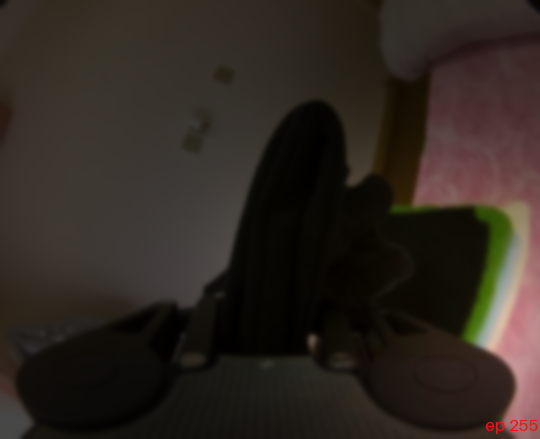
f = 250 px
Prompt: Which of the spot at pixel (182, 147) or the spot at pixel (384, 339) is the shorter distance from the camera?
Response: the spot at pixel (384, 339)

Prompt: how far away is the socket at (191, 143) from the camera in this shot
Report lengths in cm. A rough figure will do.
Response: 114 centimetres

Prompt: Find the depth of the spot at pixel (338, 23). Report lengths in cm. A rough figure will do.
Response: 124 centimetres

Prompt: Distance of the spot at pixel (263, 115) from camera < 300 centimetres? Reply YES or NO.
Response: YES

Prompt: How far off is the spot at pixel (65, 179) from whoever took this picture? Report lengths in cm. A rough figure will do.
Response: 100 centimetres

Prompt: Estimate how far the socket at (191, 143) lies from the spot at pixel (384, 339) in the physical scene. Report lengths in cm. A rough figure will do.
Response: 123 centimetres

